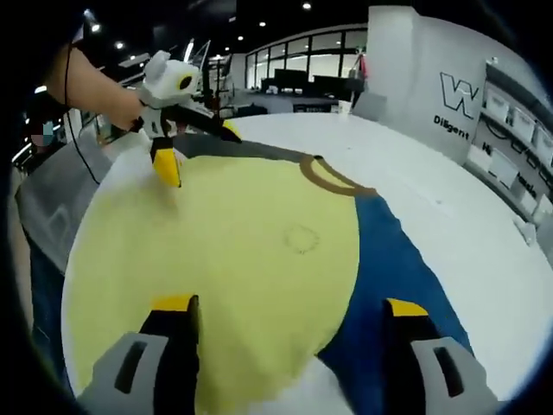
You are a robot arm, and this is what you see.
**Give the 3D distance separating the collar at (333, 178) and the blue sleeve at (389, 267). Give it in millimeters. Reply in plain English.**
Taking depth into account, the collar at (333, 178) and the blue sleeve at (389, 267) are 159 mm apart.

**how far apart the spot at pixel (211, 132) and the spot at pixel (200, 265)
Give it in millimeters. Reply in plain English.**
Measured point to point, the spot at pixel (211, 132) and the spot at pixel (200, 265) are 222 mm apart.

**Tell me the distance between the spot at pixel (350, 155) and the spot at pixel (381, 205). Give it in millimeters. Reply in plain English.**
The vector from the spot at pixel (350, 155) to the spot at pixel (381, 205) has a length of 180 mm.

**Estimate depth: the collar at (333, 178). Give it in millimeters. Reply in plain English.**
The z-distance from the camera to the collar at (333, 178) is 264 mm.

**Give me the range from the camera to the blue sleeve at (389, 267). Give it in millimeters. Reply in plain English.**
The estimated depth of the blue sleeve at (389, 267) from the camera is 146 mm.

**What depth does the camera see the spot at pixel (332, 109) at (millimeters)? Reply in plain English.**
The distance between the camera and the spot at pixel (332, 109) comes out to 2055 mm.

**So how far away from us is the spot at pixel (175, 229) in this picture (millimeters)? Reply in plain English.**
The estimated depth of the spot at pixel (175, 229) from the camera is 175 mm.

